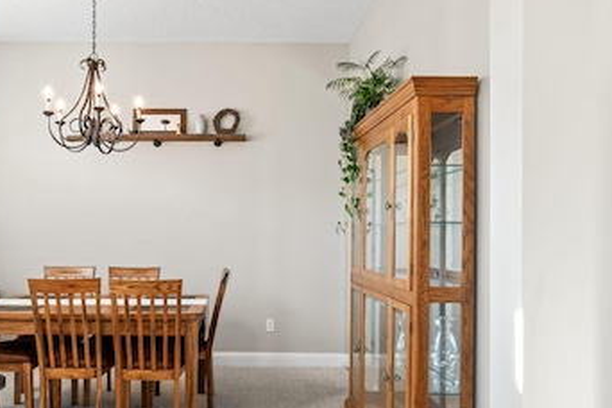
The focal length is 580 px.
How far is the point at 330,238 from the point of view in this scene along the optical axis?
5.54 meters

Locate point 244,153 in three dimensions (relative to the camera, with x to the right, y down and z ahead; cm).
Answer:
(-60, -48, 549)

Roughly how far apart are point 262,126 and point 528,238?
3.92 metres

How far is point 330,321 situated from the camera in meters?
5.48

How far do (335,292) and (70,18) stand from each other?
3.36 m

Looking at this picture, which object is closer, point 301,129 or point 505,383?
point 505,383

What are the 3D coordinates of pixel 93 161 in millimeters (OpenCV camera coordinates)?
(-2007, -396, 5312)

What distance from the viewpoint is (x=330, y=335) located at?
18.0ft

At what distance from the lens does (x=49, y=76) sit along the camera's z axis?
532 centimetres

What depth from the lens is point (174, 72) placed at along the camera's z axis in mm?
5417

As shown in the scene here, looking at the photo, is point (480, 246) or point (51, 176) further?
point (51, 176)

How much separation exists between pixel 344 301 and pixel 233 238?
47.1 inches

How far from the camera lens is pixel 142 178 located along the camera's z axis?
5.36 m

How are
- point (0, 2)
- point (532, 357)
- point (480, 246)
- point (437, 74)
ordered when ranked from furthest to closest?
point (0, 2), point (437, 74), point (480, 246), point (532, 357)

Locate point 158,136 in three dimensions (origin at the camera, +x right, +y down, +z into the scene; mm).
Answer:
(-1366, -614, 5250)

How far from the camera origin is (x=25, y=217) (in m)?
5.20

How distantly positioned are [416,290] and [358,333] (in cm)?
120

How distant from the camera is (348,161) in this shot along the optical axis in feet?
15.6

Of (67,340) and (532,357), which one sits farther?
(67,340)

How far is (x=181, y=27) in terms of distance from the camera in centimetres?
504

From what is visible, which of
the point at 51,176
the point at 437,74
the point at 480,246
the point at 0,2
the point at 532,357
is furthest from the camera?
the point at 51,176

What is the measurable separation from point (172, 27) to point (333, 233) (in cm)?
236

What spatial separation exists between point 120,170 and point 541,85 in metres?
4.27
